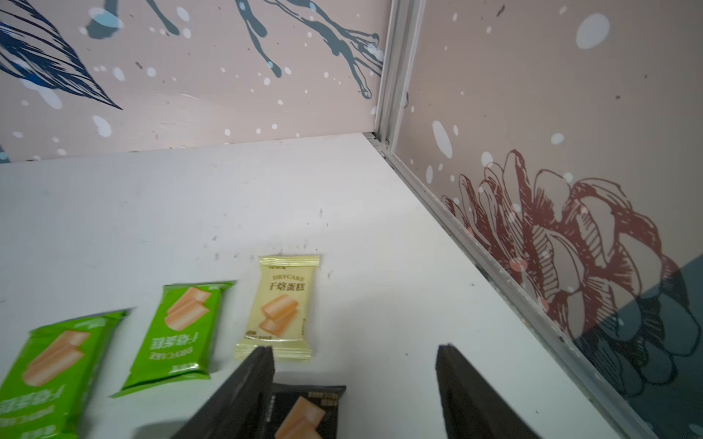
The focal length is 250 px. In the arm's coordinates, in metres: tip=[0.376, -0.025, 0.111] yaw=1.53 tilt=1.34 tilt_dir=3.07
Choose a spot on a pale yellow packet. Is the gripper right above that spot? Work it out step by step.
Pale yellow packet: pixel (279, 308)
Spot straight below the gripper: (335, 422)
Error right in the image ≈ -0.049 m
Error up in the image ≈ 0.066 m
Image right, in the arm's axes = (cos(yaw), sin(yaw)) = (cos(1.53), sin(1.53)) = (0.041, 0.999)
Image up, in the arm's axes = (-sin(yaw), cos(yaw)) = (-0.999, 0.041)
Move = error right × image right + error up × image up = -0.049 × (0.041, 0.999) + 0.066 × (-0.999, 0.041) = (-0.068, -0.046) m
Goal = tip + move = (0.376, -0.025) + (-0.068, -0.046) = (0.308, -0.071) m
Distance to move = √((-0.068)² + (-0.046)²) = 0.082 m
Lined up (within 0.02 m)? 0.082 ≥ 0.02, so no
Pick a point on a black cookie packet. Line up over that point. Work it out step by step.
Black cookie packet: pixel (304, 413)
Spot straight below the gripper: (335, 422)
Error right in the image ≈ -0.019 m
Error up in the image ≈ 0.003 m
Image right, in the arm's axes = (cos(yaw), sin(yaw)) = (cos(1.53), sin(1.53)) = (0.041, 0.999)
Image up, in the arm's axes = (-sin(yaw), cos(yaw)) = (-0.999, 0.041)
Move = error right × image right + error up × image up = -0.019 × (0.041, 0.999) + 0.003 × (-0.999, 0.041) = (-0.004, -0.019) m
Goal = tip + move = (0.376, -0.025) + (-0.004, -0.019) = (0.372, -0.044) m
Distance to move = √((-0.004)² + (-0.019)²) = 0.019 m
Lined up before the move (within 0.02 m)? 0.019 < 0.02, so yes
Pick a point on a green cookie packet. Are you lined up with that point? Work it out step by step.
Green cookie packet: pixel (172, 359)
Spot straight below the gripper: (335, 422)
Error right in the image ≈ -0.110 m
Error up in the image ≈ 0.027 m
Image right, in the arm's axes = (cos(yaw), sin(yaw)) = (cos(1.53), sin(1.53)) = (0.041, 0.999)
Image up, in the arm's axes = (-sin(yaw), cos(yaw)) = (-0.999, 0.041)
Move = error right × image right + error up × image up = -0.110 × (0.041, 0.999) + 0.027 × (-0.999, 0.041) = (-0.031, -0.109) m
Goal = tip + move = (0.376, -0.025) + (-0.031, -0.109) = (0.345, -0.134) m
Distance to move = √((-0.031)² + (-0.109)²) = 0.113 m
Lined up (within 0.02 m)? 0.113 ≥ 0.02, so no
